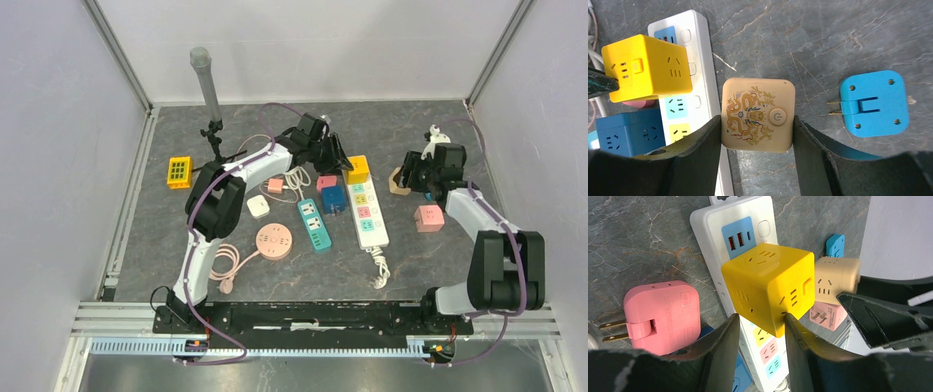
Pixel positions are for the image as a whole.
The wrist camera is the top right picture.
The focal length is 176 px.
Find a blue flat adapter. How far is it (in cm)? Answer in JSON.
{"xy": [872, 104], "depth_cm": 17.6}
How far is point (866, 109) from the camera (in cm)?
17.8
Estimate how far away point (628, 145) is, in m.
0.217
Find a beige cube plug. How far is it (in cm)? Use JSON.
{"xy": [756, 115], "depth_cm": 13.2}
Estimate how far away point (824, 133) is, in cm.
20.7
